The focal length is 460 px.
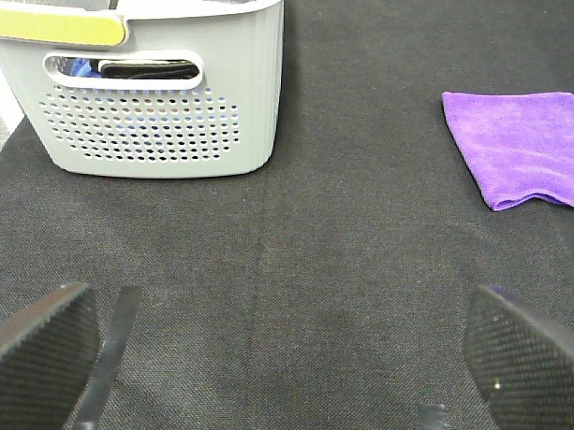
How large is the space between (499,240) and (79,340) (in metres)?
0.382

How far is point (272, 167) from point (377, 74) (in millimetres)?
194

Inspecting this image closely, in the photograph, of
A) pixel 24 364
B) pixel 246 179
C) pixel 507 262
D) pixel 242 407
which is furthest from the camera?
pixel 246 179

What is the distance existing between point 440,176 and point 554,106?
16.2cm

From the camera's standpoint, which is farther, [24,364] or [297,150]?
[297,150]

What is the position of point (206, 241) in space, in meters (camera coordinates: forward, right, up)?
(0.420, -0.073, -0.024)

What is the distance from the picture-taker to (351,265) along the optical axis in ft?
1.307

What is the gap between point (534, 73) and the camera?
54.2 centimetres

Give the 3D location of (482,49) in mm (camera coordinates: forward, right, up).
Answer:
(575, 244, 208)

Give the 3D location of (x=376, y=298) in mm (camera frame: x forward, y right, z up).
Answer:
(380, 73, -68)

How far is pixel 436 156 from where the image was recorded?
0.471 metres

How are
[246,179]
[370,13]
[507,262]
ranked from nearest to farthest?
[507,262] < [246,179] < [370,13]

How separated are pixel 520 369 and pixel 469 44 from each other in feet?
1.906

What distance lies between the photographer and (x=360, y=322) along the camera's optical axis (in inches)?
14.50

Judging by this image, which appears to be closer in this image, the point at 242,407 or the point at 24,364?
the point at 24,364

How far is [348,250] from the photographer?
408 millimetres

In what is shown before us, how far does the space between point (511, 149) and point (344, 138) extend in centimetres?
16.5

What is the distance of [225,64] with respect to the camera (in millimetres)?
350

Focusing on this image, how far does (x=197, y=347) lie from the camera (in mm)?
362

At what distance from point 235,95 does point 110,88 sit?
0.098 meters

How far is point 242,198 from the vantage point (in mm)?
448

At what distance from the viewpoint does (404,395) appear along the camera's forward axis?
0.334 m
